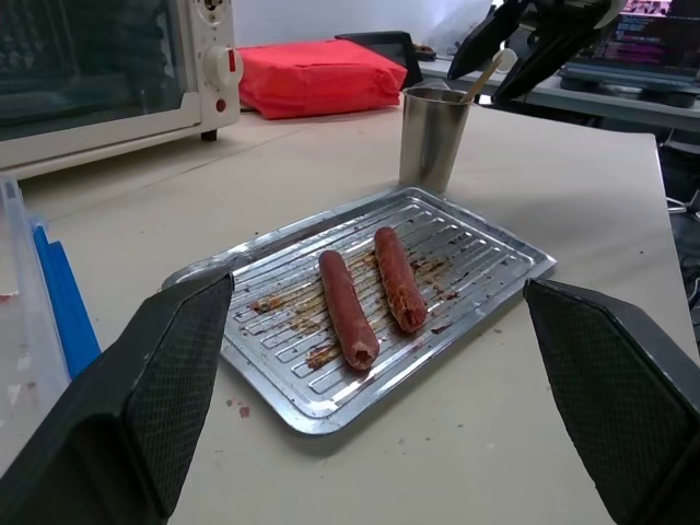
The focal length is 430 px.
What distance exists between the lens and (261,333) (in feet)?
0.748

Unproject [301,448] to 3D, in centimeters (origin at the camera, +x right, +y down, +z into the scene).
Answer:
(-2.0, 7.6, 17.7)

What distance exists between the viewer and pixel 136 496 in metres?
0.062

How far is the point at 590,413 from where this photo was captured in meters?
0.075

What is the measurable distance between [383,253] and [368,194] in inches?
5.13

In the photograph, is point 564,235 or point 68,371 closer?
point 68,371

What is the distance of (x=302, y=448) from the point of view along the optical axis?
0.582ft

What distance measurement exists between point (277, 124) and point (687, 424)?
591mm

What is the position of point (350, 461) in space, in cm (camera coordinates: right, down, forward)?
(0.1, 8.0, 17.5)

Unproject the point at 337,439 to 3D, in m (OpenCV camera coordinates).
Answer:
(-0.005, 0.074, 0.182)

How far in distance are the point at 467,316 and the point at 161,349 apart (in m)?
0.207

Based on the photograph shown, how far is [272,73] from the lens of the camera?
0.573m

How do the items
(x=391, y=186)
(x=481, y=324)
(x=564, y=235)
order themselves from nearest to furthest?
1. (x=481, y=324)
2. (x=564, y=235)
3. (x=391, y=186)

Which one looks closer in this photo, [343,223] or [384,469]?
[384,469]

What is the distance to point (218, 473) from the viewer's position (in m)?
0.166

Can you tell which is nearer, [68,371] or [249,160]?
[68,371]

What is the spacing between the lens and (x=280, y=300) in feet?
0.832

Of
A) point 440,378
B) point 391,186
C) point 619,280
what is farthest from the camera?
point 391,186

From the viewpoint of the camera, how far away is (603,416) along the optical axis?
0.072 meters

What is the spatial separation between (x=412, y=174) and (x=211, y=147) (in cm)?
23.2

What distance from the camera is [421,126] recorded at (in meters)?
0.390

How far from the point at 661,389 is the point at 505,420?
0.149 m

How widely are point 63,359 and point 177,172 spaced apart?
10.37 inches
